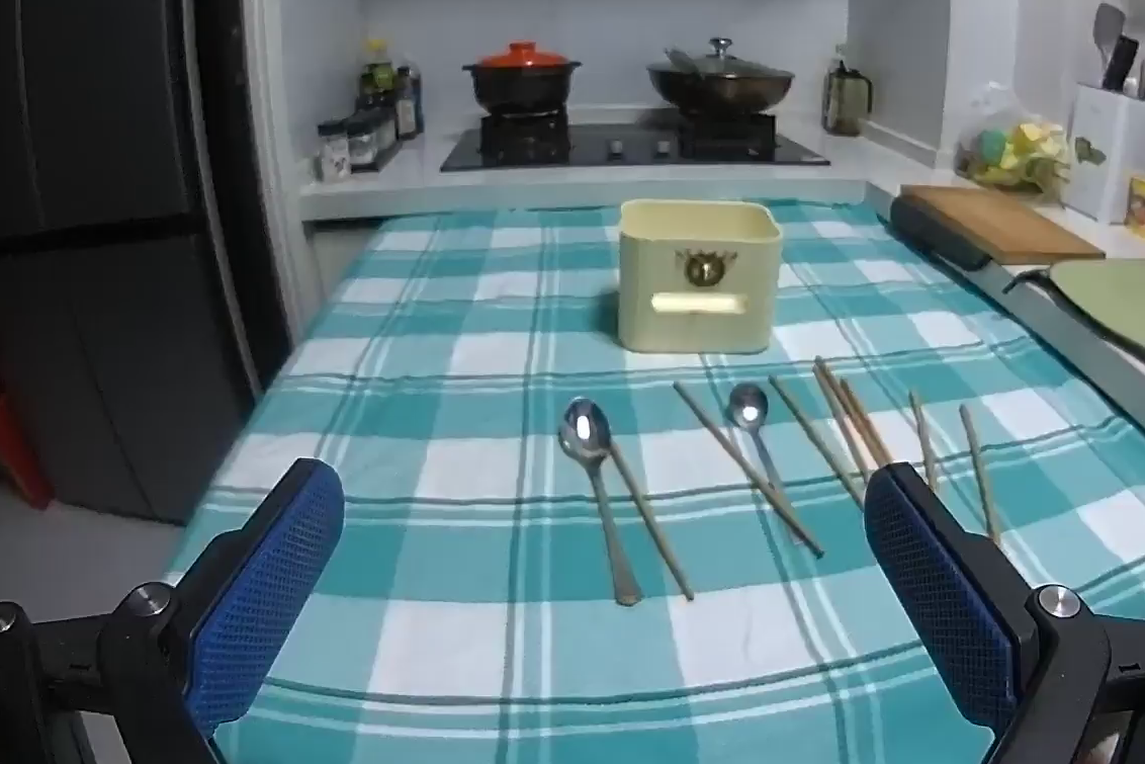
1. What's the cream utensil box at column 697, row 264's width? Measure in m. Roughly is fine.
~0.15 metres
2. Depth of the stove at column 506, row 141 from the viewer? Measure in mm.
~1213 millimetres
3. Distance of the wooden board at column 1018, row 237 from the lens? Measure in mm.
~727 millimetres
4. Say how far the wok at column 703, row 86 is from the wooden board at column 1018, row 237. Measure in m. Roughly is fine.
~0.67 metres
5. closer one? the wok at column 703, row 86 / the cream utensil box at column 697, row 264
the cream utensil box
